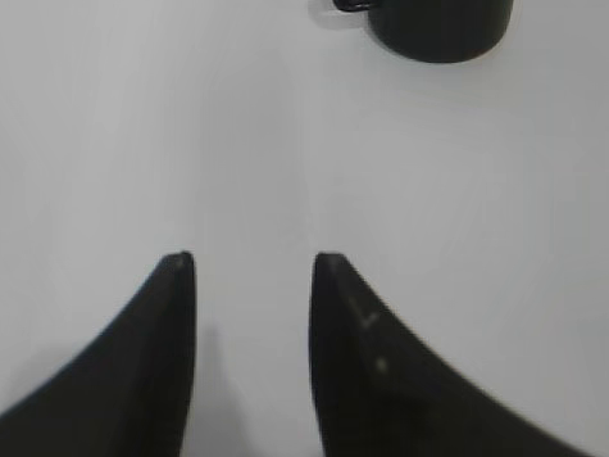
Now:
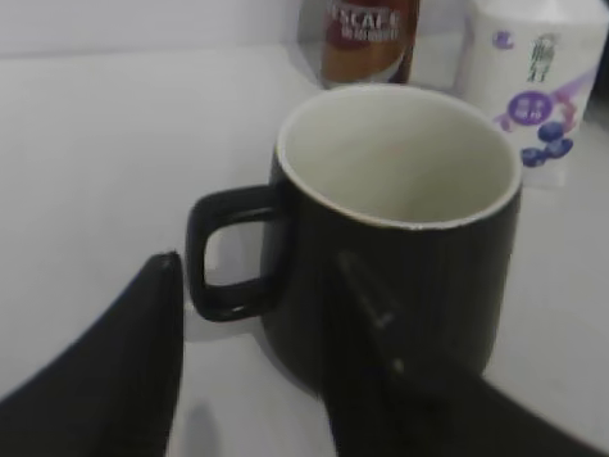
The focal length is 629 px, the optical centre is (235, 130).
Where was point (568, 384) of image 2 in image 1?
[546, 54]
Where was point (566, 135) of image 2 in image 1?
out of view
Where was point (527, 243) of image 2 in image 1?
out of view
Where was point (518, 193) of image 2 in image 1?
out of view
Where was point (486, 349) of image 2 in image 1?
[499, 31]
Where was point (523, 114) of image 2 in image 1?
out of view
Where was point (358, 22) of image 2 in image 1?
out of view
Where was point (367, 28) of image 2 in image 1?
out of view
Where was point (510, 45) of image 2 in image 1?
out of view
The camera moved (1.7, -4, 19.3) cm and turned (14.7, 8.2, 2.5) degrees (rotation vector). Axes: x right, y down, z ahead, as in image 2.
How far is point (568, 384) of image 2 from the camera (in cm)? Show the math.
Match in image 1: (546, 54)
Lens distortion: small
Without the rotation = (546, 54) rotated by (-14.7, -8.2, -2.5) degrees = (440, 205)
Parallax in y = 205 − 384 = -179 px
Pixels from centre = 205 − 130 = 75 px
Depth = (focal length × move down − pixels from centre × move ahead) / parallax = (629 × (-4) − 75 × 19.3) / (-179) = (-2516 − 1447.5) / (-179) = -3963.5 / (-179) = 22.1 cm
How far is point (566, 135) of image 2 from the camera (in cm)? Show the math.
Match in image 1: out of view, so can't triangulate
Depth by eye ≈ 30.6 cm
